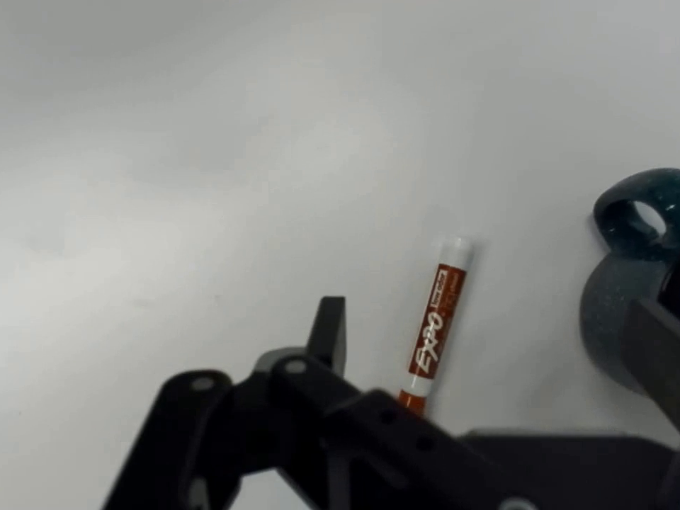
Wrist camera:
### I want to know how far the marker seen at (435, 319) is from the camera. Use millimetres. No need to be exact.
293 mm or so.

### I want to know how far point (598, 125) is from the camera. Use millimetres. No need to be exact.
306 mm or so.

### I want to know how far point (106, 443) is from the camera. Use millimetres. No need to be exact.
307 mm or so.

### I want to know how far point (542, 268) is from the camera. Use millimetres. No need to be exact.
303 mm or so.

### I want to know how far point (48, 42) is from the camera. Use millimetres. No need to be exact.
322 mm or so.

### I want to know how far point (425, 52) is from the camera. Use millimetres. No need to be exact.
313 mm or so.

